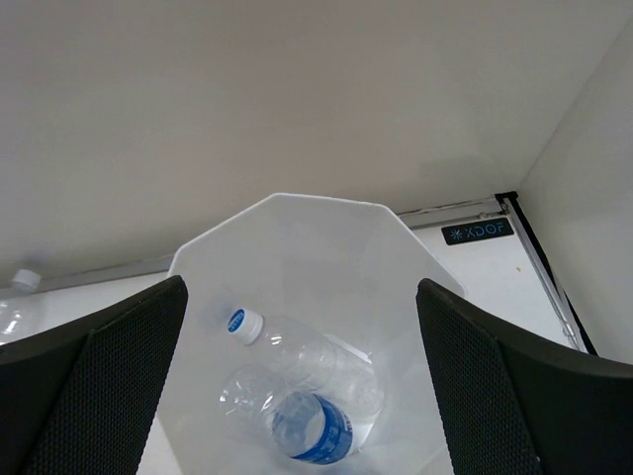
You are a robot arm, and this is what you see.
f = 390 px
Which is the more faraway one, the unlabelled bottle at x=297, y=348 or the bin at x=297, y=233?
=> The unlabelled bottle sits farther back.
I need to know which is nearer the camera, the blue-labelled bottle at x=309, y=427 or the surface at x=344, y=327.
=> Going with the blue-labelled bottle at x=309, y=427.
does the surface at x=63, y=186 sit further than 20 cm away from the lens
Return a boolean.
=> true
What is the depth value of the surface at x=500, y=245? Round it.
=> That's 60 cm.
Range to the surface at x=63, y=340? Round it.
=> It's about 8 cm away.
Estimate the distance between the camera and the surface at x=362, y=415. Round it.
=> 48 cm from the camera.
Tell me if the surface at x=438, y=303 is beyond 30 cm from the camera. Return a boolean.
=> false
